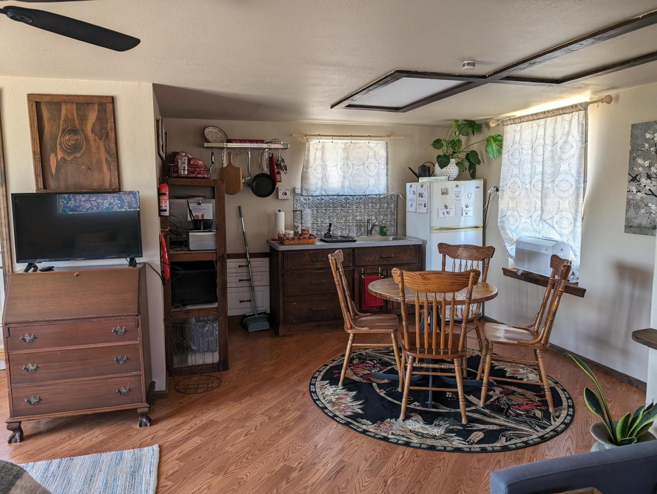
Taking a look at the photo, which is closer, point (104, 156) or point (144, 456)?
point (144, 456)

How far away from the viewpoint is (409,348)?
289cm

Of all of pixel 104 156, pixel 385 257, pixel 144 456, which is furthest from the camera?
pixel 385 257

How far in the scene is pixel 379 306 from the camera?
4859mm

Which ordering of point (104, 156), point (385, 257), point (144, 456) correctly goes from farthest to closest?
1. point (385, 257)
2. point (104, 156)
3. point (144, 456)

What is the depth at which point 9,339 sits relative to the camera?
2.63 meters

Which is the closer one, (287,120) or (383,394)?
(383,394)

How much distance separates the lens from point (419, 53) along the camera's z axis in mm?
2406

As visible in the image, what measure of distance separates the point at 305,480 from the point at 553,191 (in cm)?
306

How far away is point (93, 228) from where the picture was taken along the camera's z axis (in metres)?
2.91

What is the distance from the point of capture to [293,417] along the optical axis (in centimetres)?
297

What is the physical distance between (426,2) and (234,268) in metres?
3.66

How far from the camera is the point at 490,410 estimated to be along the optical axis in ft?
9.83

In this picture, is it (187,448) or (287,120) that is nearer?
(187,448)

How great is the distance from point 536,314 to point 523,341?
1.22 meters

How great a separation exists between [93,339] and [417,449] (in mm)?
1959

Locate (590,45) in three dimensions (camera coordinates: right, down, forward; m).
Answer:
(1.27, -0.98, 2.29)

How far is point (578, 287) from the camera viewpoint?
3816mm

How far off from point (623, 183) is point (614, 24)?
174 cm

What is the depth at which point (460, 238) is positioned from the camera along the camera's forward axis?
4.83 m

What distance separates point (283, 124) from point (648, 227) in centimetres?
343

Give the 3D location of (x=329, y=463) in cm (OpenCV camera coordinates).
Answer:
(0, 114, 247)

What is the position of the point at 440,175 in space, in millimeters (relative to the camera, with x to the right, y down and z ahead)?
(1219, -786, 5148)
